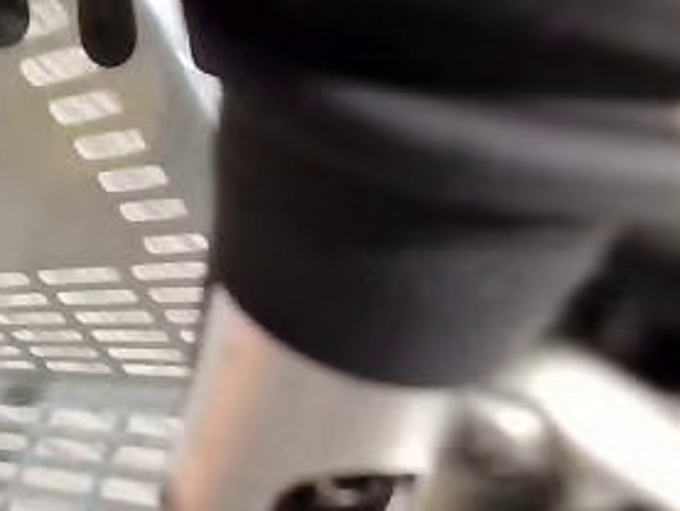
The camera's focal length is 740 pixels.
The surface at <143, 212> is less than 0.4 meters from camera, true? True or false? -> true
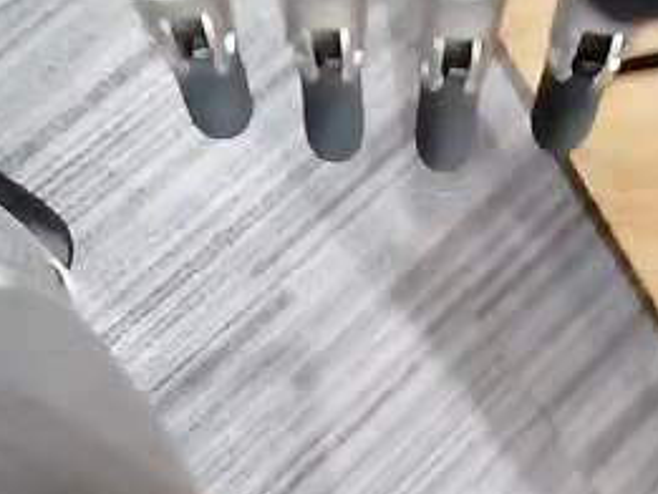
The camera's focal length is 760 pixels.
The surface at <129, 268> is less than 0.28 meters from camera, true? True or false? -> false
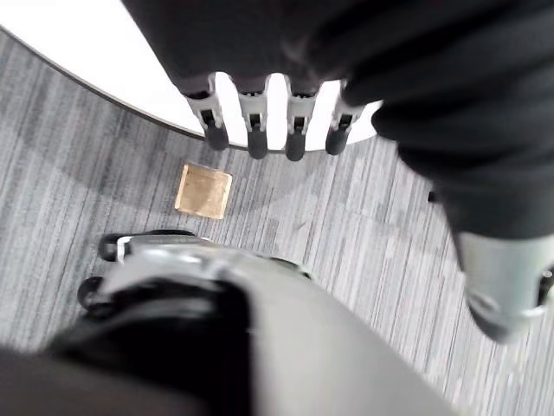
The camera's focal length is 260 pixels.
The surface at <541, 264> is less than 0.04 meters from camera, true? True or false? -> false
